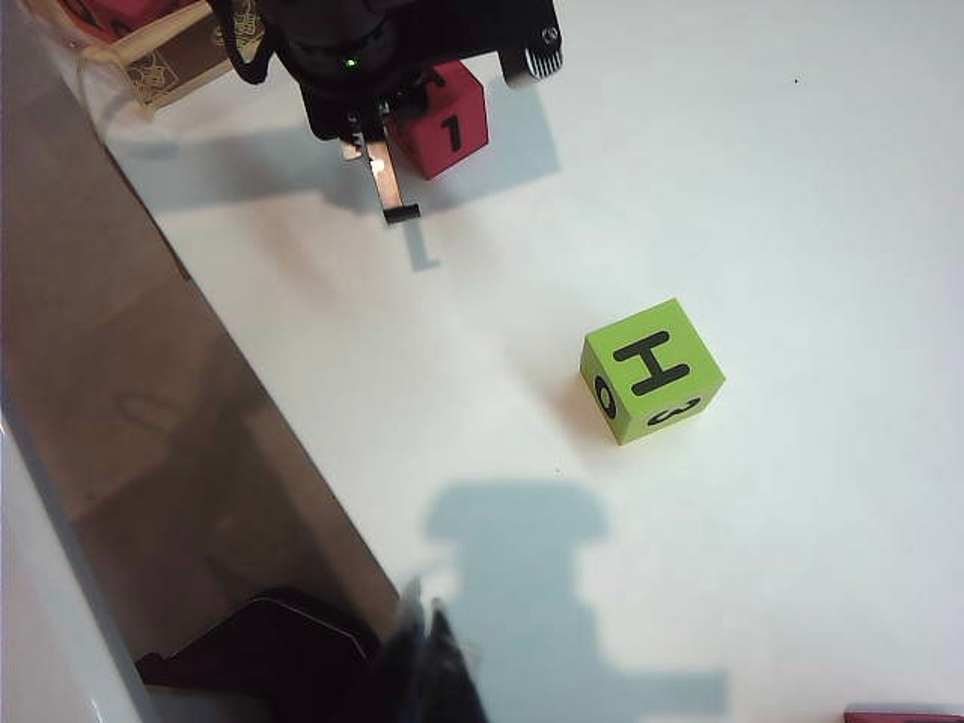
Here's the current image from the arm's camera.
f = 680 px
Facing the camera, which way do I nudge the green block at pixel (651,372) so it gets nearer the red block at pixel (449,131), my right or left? right
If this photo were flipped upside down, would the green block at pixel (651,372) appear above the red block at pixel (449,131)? yes
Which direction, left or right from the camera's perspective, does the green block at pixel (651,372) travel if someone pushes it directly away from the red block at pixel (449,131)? right
